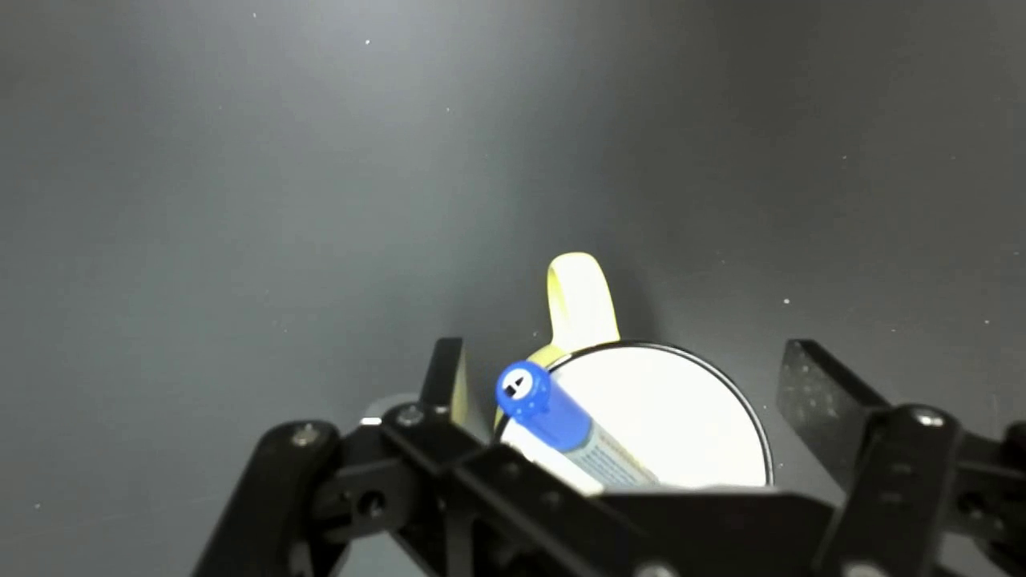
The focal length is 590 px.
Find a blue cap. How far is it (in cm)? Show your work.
Pixel: (535, 403)
Edges: (523, 426), (561, 388)
Apparent size = √((561 - 523)² + (426 - 388)²) = 54 px
Physical size ≈ 1.6 cm
Distance = focal length · physical size / apparent size = 590 · 1.6 / 54 = 17.5 cm
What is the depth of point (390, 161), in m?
0.277
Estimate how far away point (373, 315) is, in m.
0.277
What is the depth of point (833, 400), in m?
0.133
